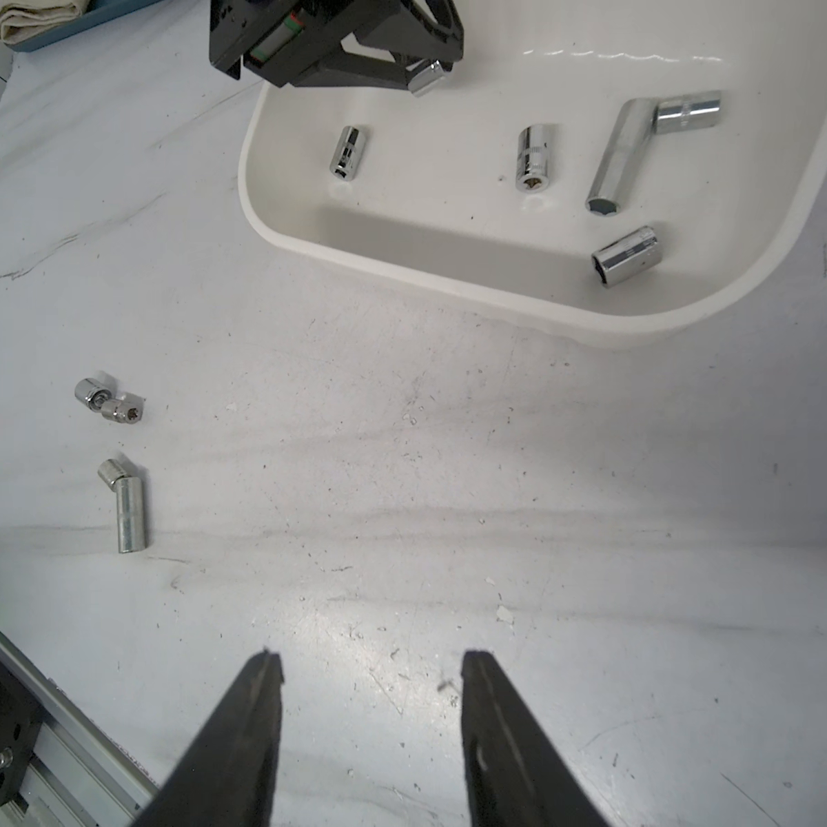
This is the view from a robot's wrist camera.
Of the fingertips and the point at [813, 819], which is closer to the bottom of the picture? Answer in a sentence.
The point at [813, 819] is closer to the bottom edge than the fingertips.
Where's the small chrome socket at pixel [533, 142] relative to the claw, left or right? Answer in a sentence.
The lateral correction needed for the small chrome socket at pixel [533, 142] is to the right.
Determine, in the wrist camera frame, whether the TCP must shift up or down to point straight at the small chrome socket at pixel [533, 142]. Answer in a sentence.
Aiming the end effector at the small chrome socket at pixel [533, 142] requires, in the camera image, a move up.
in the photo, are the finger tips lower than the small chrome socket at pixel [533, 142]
Yes.
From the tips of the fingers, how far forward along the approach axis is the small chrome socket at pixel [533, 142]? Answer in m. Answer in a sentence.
Depth-wise, along the approach, the small chrome socket at pixel [533, 142] lies in front of the fingers by 0.214m.
